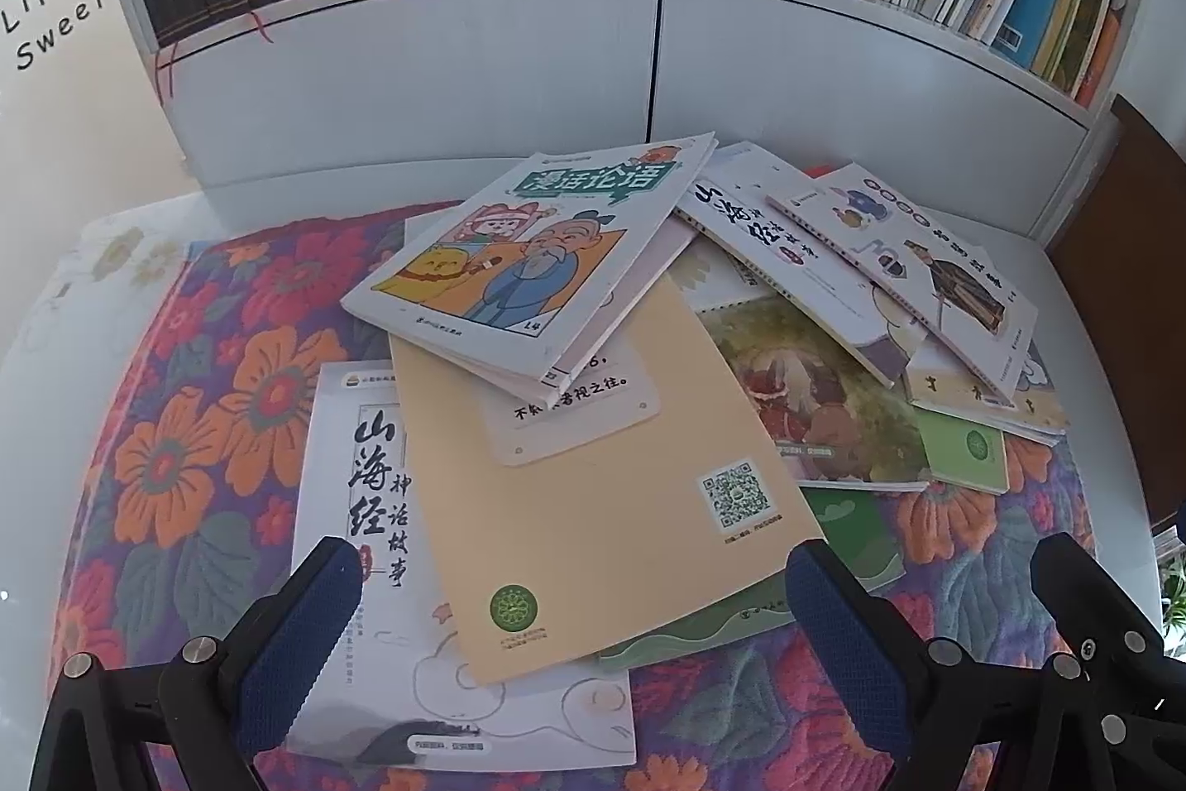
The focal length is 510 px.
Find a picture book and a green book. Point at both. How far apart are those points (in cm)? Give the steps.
Picture book: pixel (558, 562), depth ~ 20.7 cm
Green book: pixel (968, 454), depth ~ 23.7 cm
Offset in the image plane ~ 24.9 cm
Depth offset = 23.7 - 20.7 = 3.0 cm
Straight-line distance = sqrt(offset in the image plane**2 + depth offset**2) = sqrt(24.9**2 + 3.0**2) = 25.1 cm
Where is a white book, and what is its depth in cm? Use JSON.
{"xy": [503, 285], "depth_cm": 26.5}
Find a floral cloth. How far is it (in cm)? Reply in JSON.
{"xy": [751, 779], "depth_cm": 16.7}
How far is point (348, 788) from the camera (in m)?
0.165
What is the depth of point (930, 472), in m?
0.218
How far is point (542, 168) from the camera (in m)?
0.365
